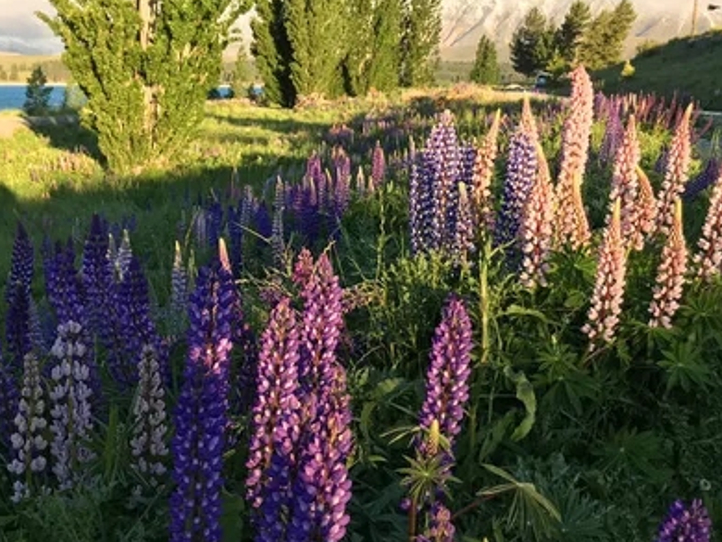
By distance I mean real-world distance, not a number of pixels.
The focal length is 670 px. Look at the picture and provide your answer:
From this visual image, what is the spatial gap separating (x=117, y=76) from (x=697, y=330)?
1317cm

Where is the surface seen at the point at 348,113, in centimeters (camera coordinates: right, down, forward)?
(-40, -516, 2162)

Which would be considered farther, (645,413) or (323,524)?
(645,413)

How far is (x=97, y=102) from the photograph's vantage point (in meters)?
14.0

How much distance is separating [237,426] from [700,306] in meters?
2.48

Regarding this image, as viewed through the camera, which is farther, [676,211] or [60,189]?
[60,189]

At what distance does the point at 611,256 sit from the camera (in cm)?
312

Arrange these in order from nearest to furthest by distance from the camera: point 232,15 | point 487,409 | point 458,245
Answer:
point 487,409 → point 458,245 → point 232,15

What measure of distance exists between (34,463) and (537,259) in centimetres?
254

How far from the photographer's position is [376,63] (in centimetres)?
3537

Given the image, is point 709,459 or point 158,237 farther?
point 158,237

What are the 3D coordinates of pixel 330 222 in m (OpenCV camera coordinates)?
(-0.26, -0.42, 5.70)

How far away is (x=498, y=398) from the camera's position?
3.31m

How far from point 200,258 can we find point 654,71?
3859 centimetres

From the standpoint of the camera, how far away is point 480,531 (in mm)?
2668

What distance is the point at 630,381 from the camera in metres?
3.51

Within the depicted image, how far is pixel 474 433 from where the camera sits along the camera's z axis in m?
2.94

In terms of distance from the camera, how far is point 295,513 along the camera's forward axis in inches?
59.7

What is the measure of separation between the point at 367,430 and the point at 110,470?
101 centimetres

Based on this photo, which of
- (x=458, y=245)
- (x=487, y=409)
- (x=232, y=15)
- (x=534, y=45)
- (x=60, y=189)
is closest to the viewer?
(x=487, y=409)

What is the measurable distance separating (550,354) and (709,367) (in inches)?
33.9

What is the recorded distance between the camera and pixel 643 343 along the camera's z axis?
136 inches

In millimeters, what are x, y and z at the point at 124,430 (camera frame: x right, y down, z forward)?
(-860, 578, 2442)
